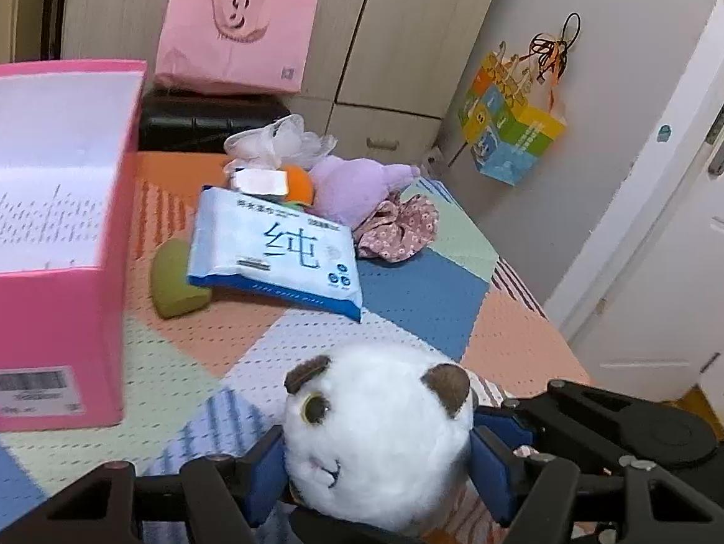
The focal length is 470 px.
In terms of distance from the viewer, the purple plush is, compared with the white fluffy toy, farther.
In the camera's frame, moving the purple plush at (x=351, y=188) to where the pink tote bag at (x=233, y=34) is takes 11 inches left, 19 inches up and 16 inches forward.
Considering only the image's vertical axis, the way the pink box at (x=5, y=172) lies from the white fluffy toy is up.
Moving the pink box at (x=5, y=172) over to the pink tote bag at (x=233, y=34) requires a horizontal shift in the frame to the right.
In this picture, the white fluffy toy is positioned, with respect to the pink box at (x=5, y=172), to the right.
